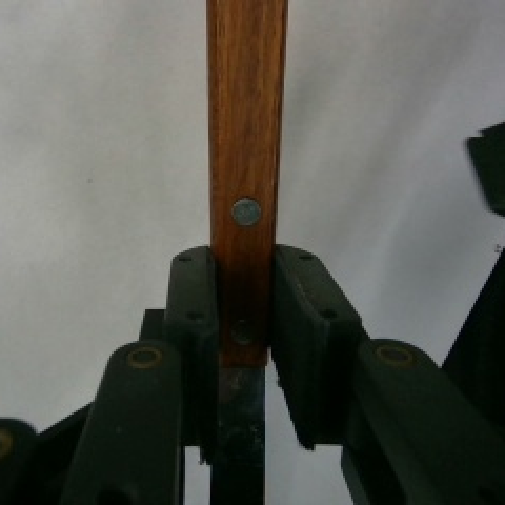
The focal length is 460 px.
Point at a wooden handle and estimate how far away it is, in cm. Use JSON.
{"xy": [245, 22], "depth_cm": 7.5}
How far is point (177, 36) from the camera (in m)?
0.16
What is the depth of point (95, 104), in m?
0.16
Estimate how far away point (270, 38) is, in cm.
7.6
